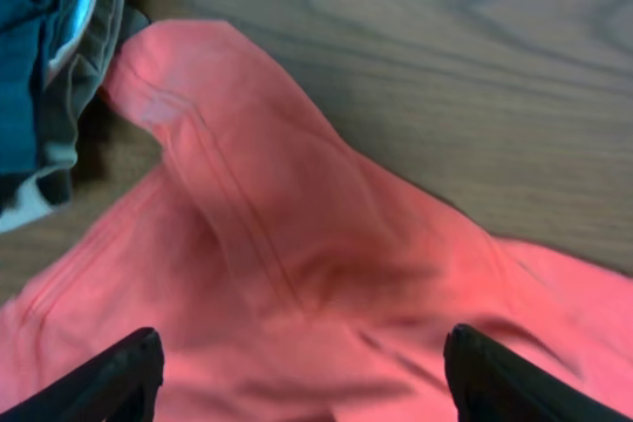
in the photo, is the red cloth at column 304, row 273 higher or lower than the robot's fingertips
Higher.
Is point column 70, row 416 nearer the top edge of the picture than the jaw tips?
No.
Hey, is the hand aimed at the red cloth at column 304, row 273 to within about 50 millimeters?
Yes.
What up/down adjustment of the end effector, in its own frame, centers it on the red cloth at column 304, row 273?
Down by 33 millimeters.
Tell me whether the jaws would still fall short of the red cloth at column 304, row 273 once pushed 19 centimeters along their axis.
No.
